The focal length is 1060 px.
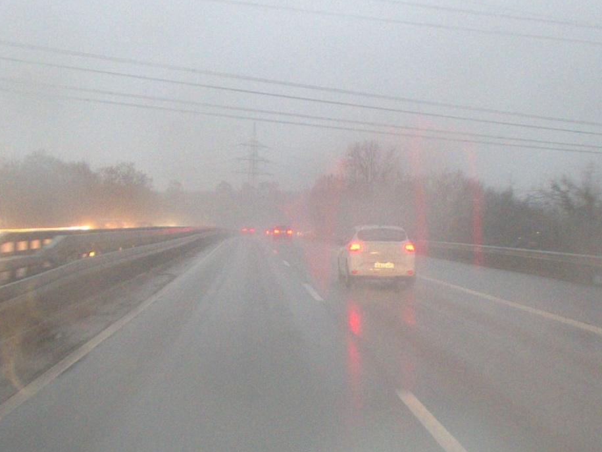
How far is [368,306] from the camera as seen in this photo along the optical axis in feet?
82.4

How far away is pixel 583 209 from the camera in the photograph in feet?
126

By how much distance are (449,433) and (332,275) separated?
1742 centimetres

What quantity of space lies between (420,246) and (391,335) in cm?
212

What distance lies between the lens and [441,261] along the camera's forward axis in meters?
25.2

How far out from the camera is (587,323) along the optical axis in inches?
667

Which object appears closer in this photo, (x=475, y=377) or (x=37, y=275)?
(x=475, y=377)

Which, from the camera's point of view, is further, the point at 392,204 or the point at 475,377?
the point at 392,204

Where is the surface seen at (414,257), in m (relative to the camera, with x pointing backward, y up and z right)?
(-25.21, -0.71, 2.68)

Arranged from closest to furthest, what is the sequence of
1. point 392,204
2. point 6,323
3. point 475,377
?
point 475,377 → point 6,323 → point 392,204

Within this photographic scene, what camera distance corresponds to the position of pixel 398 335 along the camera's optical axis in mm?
25174

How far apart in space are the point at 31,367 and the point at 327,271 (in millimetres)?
14277

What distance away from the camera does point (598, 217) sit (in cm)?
3777

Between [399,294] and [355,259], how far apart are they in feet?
4.20

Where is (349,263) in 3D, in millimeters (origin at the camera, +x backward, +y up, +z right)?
(-25150, -848, 1134)

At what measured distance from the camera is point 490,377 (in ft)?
35.8

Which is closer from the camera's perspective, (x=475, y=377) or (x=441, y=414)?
(x=441, y=414)

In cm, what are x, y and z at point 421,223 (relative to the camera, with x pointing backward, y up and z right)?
(-2527, 5, 286)

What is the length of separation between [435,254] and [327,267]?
2.59 m

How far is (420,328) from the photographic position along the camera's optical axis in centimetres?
2507

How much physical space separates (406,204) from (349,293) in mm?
2425

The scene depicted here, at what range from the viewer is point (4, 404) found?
863 cm

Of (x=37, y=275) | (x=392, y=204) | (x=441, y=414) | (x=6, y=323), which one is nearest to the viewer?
(x=441, y=414)
